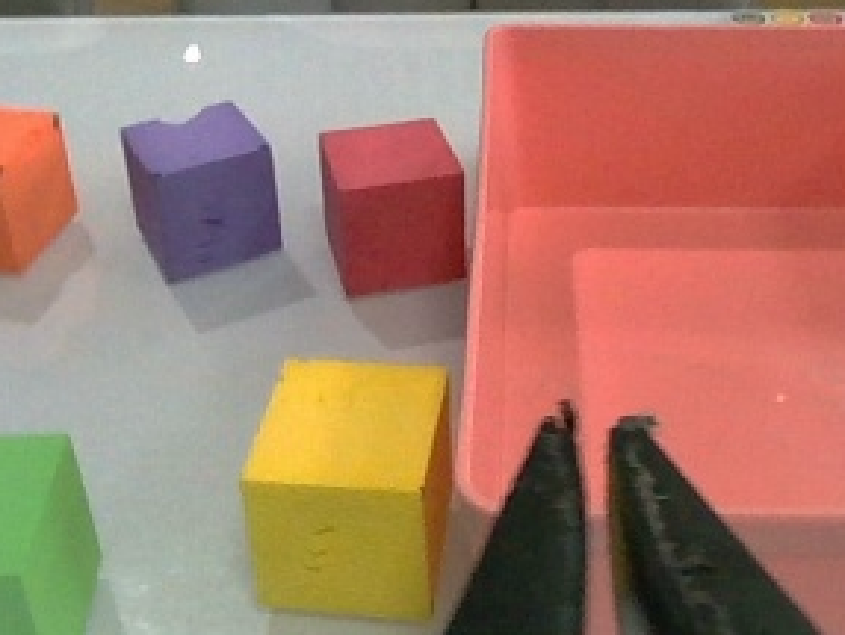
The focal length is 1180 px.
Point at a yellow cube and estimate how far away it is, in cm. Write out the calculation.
Pixel: (350, 459)
Edges: (337, 611), (355, 364)
Size in pixels = sqrt((355 - 337)^2 + (611 - 364)^2) = 248 px
True size ≈ 8.4 cm
Depth = focal length * true size / size in pixels = 1180 * 8.4 / 248 = 40.0 cm
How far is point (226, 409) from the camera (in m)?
0.502
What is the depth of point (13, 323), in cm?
55.5
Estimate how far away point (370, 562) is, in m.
0.389
